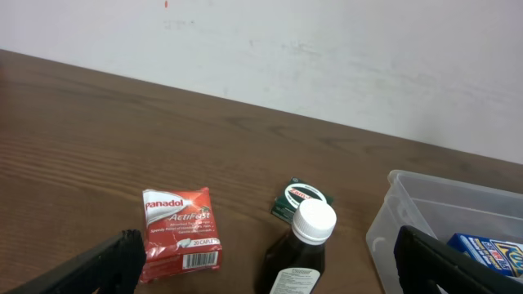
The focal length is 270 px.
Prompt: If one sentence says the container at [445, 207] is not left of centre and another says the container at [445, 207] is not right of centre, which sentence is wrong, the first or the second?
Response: the second

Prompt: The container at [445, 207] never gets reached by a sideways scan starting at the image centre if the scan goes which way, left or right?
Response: left

